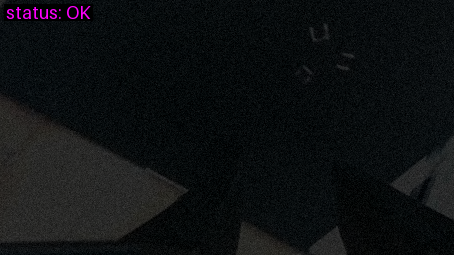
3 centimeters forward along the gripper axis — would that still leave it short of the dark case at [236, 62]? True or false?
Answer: False
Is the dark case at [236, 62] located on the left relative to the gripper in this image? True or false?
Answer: True
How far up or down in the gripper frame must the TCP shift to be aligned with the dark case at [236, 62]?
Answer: Up: 3.5 centimeters
